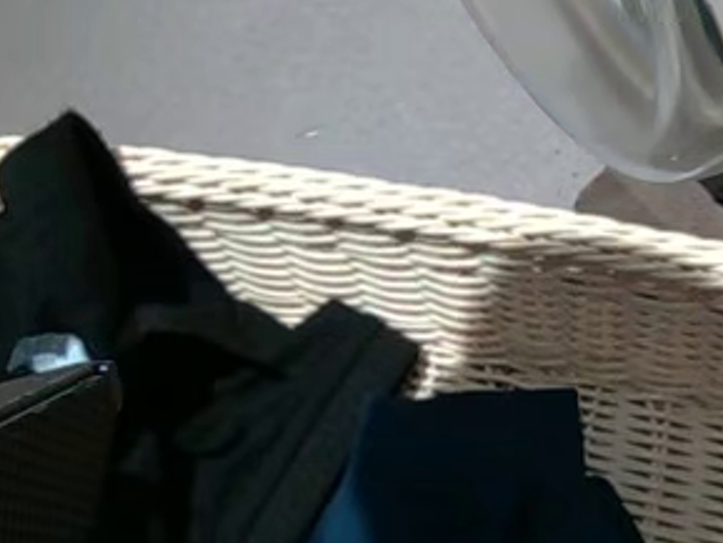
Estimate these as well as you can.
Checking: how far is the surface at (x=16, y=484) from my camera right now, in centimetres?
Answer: around 8.4 centimetres
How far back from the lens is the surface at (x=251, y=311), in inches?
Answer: around 12.7 inches
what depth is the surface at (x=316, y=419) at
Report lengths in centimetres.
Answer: around 30.4 centimetres
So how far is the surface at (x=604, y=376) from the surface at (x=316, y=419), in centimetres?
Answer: around 8.9 centimetres
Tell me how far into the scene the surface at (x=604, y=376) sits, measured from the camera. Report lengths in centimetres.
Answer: around 29.3 centimetres
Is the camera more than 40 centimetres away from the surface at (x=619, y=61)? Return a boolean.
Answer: false
